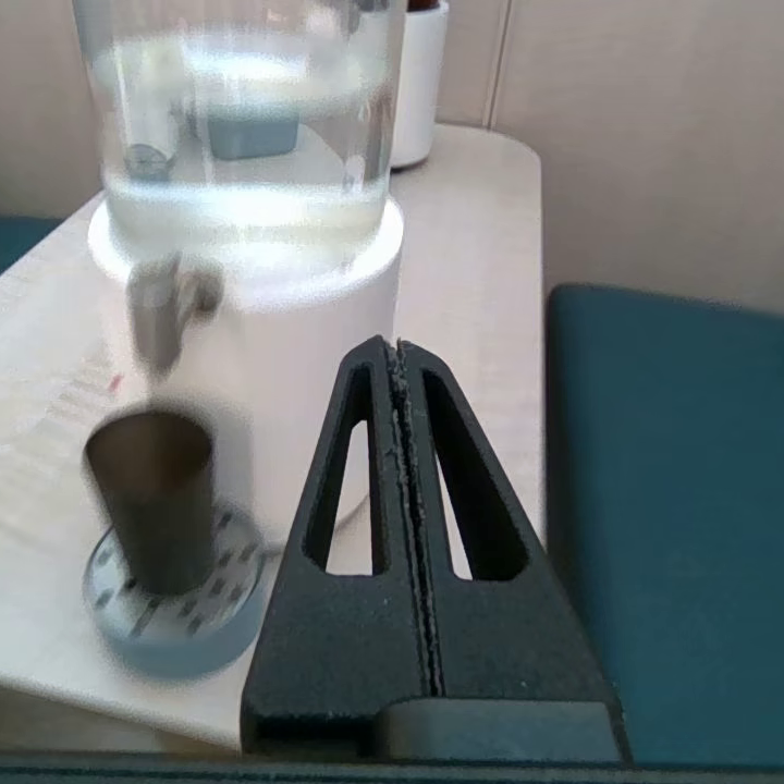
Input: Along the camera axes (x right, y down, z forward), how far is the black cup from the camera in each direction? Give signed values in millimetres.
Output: [-115, 40, 452]
